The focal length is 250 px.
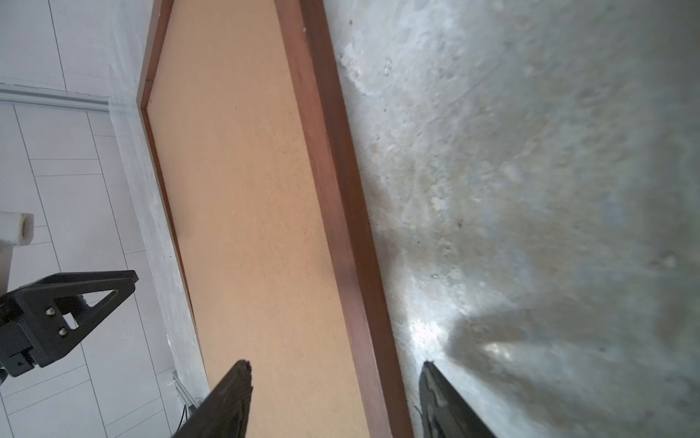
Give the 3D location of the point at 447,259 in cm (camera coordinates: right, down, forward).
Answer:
(4.2, 0.9, 9.3)

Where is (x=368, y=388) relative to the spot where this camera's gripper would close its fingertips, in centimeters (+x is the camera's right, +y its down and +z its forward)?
(1.6, 2.2, 2.9)

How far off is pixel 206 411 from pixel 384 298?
7.9 centimetres

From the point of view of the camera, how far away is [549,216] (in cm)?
7.0

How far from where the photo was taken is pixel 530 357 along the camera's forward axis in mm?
80

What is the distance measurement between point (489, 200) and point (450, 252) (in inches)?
0.87

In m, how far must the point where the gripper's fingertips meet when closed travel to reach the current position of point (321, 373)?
0.075

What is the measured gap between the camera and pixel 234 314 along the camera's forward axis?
0.837ft

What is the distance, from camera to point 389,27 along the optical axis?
0.301ft

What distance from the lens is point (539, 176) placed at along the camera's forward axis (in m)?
0.070

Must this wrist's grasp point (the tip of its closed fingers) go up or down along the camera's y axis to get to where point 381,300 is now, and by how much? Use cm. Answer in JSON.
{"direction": "up", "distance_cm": 2.1}

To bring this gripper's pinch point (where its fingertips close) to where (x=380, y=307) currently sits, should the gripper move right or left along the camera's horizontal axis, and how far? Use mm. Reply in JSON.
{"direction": "right", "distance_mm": 21}

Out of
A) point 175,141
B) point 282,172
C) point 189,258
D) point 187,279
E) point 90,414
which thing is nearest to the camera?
point 282,172

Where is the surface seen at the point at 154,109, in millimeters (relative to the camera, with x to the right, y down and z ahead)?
(-258, -165, 343)

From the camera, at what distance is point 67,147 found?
2.139 feet

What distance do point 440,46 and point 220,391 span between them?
0.126 m

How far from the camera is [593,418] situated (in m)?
0.071

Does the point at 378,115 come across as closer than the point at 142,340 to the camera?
Yes

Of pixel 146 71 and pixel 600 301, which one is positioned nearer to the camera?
pixel 600 301

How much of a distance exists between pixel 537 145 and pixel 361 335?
0.319 ft

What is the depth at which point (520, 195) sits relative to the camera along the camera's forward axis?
2.91 inches

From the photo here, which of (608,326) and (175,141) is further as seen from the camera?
(175,141)

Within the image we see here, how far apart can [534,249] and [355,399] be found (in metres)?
0.117

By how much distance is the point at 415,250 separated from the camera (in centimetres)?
10.2

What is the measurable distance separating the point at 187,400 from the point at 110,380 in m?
0.240

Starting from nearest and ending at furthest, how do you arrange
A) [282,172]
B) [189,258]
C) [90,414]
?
1. [282,172]
2. [189,258]
3. [90,414]

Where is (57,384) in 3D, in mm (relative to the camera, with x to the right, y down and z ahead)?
(-699, 345, 602)
